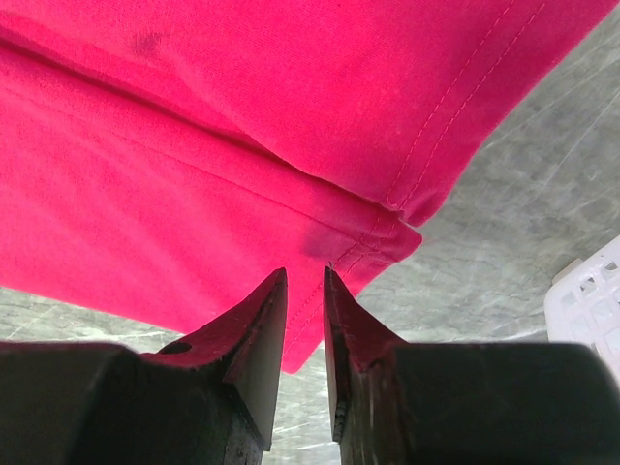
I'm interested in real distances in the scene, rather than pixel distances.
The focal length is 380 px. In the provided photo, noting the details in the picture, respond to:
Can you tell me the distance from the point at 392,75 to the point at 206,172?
72mm

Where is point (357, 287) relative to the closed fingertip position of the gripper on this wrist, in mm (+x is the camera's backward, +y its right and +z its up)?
(-27, 24, -8)

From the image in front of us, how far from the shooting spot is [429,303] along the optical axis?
0.200 metres

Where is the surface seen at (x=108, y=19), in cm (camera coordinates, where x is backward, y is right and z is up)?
(-10.4, -5.8, 5.8)

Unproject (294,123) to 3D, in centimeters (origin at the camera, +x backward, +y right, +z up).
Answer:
(-12.4, -0.7, 3.5)

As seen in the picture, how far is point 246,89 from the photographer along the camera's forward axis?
118 millimetres

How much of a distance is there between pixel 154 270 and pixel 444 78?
14.2 cm

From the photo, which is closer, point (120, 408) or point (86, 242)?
point (120, 408)

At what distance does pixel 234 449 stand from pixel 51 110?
0.118 metres

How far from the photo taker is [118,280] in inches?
6.94

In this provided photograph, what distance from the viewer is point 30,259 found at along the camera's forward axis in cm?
16.7

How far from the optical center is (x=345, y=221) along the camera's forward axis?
5.86 inches

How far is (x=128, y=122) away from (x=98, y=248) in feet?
0.221

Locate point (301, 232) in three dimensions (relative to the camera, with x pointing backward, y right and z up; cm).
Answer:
(-15.7, -0.7, -0.1)

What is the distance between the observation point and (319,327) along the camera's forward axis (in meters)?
0.192

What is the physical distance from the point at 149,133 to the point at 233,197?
0.120ft

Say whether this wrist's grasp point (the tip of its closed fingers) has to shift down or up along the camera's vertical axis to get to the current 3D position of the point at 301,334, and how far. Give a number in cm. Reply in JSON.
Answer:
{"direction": "down", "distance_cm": 3.5}

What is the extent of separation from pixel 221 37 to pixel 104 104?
4.4 centimetres

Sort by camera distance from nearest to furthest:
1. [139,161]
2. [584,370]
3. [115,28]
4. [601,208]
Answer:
[584,370], [115,28], [139,161], [601,208]

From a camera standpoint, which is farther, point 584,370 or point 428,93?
point 428,93

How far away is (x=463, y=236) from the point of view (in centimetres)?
16.8

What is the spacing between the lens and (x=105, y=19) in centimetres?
10.4

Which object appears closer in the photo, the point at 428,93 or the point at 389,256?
the point at 428,93

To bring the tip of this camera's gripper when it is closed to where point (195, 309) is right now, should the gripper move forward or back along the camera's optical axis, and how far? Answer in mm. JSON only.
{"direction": "forward", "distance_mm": 41}

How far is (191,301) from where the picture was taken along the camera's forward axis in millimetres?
187

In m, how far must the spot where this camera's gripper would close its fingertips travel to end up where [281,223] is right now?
0.024

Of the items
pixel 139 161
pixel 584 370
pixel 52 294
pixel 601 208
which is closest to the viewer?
pixel 584 370
